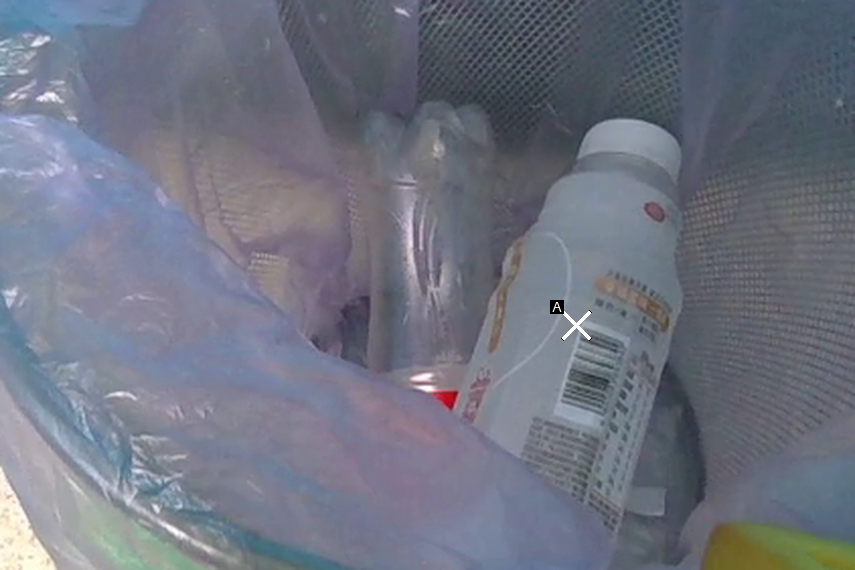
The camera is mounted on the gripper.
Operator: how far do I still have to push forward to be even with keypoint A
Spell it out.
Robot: eighteen centimetres
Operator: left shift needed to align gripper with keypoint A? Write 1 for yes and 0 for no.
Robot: 0
